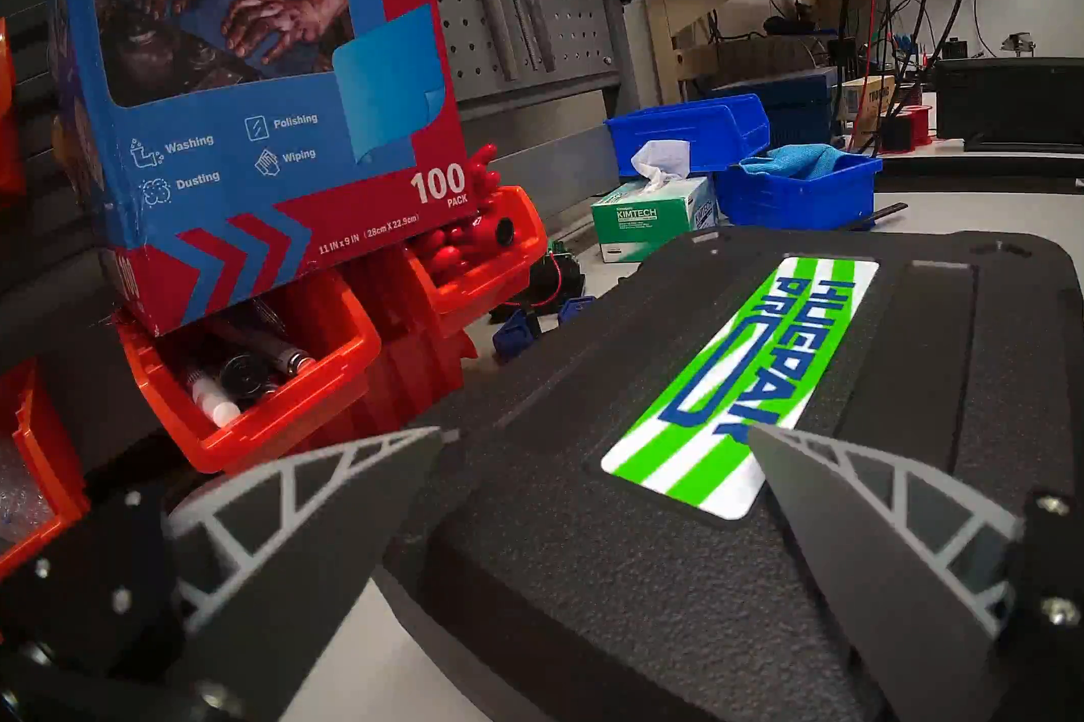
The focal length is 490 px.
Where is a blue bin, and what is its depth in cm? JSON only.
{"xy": [727, 131], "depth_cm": 55.6}
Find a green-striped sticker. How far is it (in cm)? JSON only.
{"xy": [759, 372], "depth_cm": 15.4}
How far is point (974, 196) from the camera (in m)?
0.565
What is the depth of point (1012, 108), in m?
0.685
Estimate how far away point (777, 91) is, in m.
0.825
